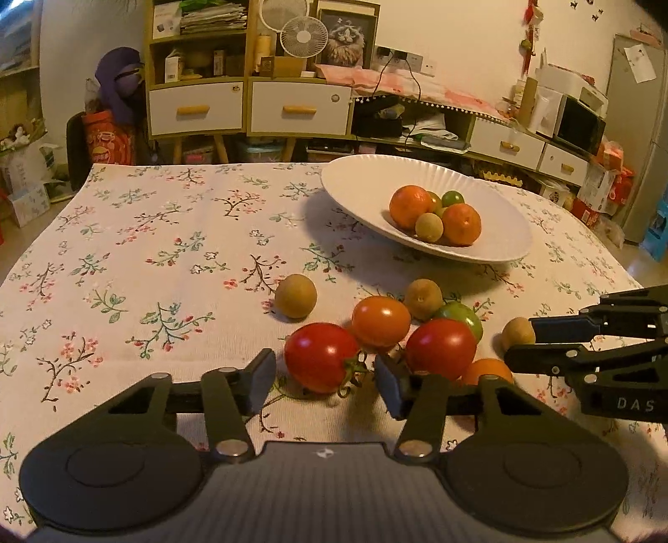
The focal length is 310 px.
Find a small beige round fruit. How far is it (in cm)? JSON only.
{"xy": [295, 298], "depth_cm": 18.3}
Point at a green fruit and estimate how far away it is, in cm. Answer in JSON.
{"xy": [453, 310], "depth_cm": 18.1}
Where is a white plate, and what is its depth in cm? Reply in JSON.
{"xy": [363, 183], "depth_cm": 30.6}
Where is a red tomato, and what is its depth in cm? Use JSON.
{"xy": [441, 347], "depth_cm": 14.8}
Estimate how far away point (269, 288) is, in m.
0.212
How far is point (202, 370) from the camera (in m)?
0.157
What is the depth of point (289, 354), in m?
0.147
